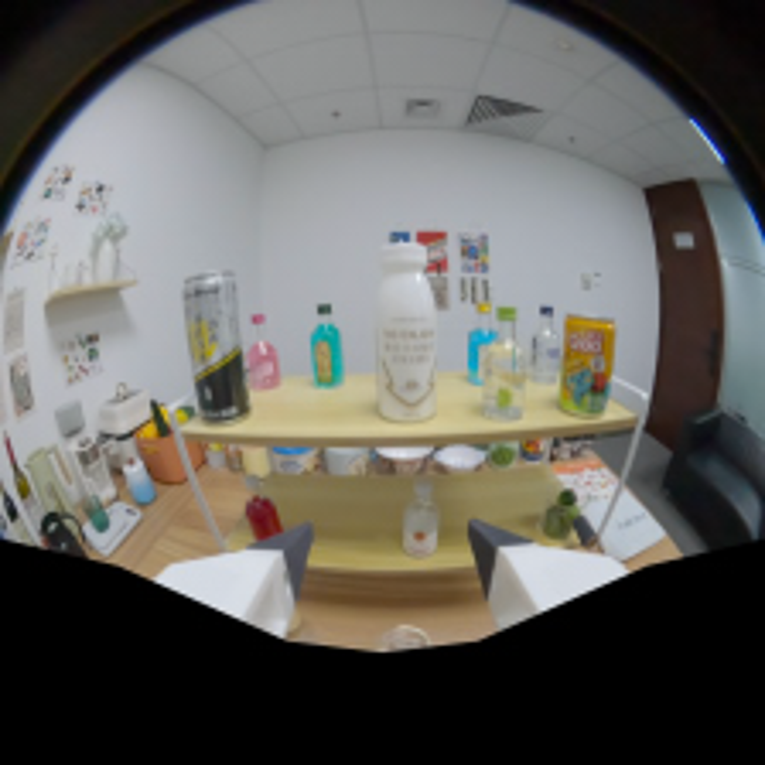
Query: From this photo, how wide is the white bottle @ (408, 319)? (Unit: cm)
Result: I'd put it at 4.7 cm.
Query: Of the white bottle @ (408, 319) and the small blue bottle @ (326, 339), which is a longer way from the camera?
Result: Looks like the small blue bottle.
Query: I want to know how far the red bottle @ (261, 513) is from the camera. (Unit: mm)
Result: Looks like 294 mm.
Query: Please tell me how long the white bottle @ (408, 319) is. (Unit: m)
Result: 0.144 m end to end.
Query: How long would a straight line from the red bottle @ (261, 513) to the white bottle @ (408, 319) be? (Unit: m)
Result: approx 0.260 m
